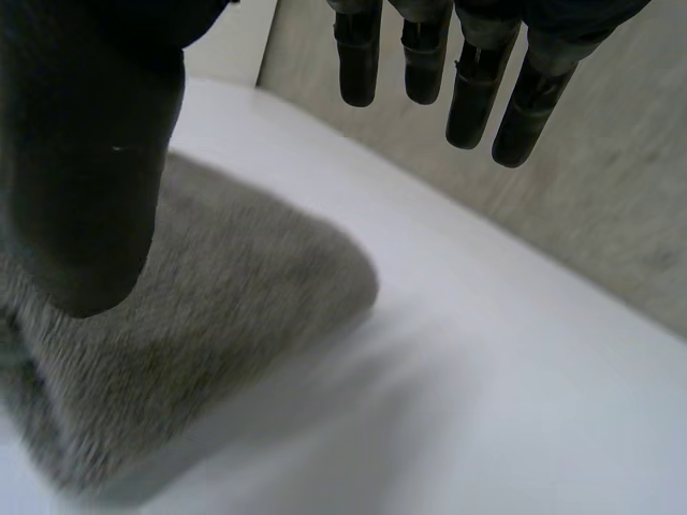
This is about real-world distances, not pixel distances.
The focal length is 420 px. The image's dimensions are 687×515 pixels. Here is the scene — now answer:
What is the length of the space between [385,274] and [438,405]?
0.133 metres

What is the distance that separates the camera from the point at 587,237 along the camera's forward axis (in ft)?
1.825

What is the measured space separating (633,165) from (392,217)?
1.011ft

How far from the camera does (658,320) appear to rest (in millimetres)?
518

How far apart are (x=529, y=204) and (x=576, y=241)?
80 mm

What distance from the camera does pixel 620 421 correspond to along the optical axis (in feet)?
0.979

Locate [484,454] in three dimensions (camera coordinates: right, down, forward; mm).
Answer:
(77, 107, 224)

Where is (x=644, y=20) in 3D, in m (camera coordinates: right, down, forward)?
(0.353, -0.270, 0.485)

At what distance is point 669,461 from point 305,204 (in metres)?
0.346

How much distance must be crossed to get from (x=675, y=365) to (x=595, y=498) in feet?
0.926

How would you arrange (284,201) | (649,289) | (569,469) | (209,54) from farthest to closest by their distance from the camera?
(209,54), (649,289), (284,201), (569,469)

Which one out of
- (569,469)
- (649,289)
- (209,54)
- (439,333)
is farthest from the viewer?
(209,54)

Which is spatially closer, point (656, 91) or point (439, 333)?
point (439, 333)

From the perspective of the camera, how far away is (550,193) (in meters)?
0.577

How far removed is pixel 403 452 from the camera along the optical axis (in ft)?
0.672

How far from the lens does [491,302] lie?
38.6 cm

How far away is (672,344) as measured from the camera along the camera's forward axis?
1.553ft

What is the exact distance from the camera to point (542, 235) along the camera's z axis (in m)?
0.593

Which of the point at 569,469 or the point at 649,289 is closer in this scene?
the point at 569,469

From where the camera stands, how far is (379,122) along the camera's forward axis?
2.418 feet

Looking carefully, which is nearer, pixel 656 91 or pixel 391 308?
pixel 391 308

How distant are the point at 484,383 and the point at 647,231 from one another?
15.23 inches

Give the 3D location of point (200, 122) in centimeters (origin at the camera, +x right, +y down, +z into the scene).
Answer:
(-17.3, -16.3, 52.3)
